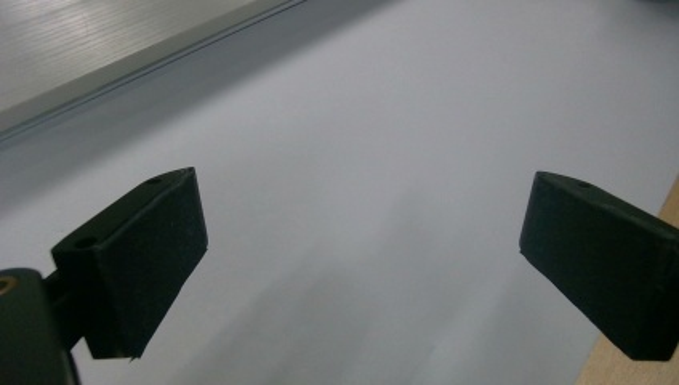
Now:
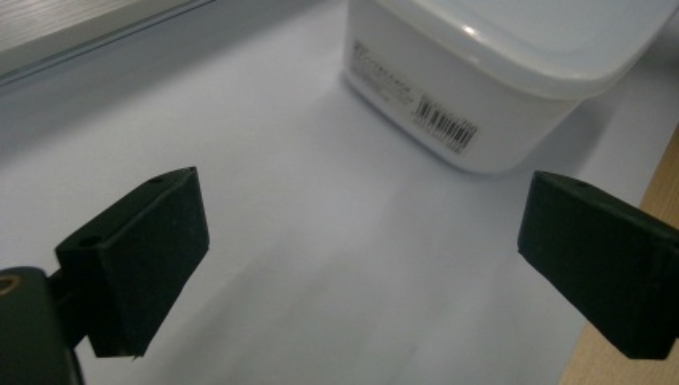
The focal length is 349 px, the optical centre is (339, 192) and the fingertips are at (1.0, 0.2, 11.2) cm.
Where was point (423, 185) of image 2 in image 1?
[435, 191]
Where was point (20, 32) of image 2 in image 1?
[81, 65]
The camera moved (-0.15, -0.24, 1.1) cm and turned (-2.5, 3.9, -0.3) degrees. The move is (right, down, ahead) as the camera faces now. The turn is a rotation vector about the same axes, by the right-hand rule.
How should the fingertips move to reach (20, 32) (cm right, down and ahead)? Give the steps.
Same point in image 1: (81, 65)
Lens distortion: small
Without the rotation = (81, 65) rotated by (2.5, -3.9, 0.3) degrees = (38, 38)
Shift in x = 38 - 20 = 18 px
Pixels from centre = 38 - 339 = -301 px
Depth = (focal length * move right - pixels from centre * move ahead) / shift = (349 * (-0.15) - (-301) * 1.1) / 18 = (-52.35 - (-331.1)) / 18 = 278.75 / 18 = 15.5 cm
Right of the camera = (x - centre x) * depth / focal length = (20 - 339) * 15.5 / 349 = -14.2 cm
Down from the camera = (y - centre y) * depth / focal length = (32 - 192) * 15.5 / 349 = -7.1 cm
Offset = (right, down, depth) - fingertips = (-14.2, -7.1, 15.5) - (1.0, 0.2, 11.2) = (-15.2, -7.3, 4.3) cm
Between the fingers? no
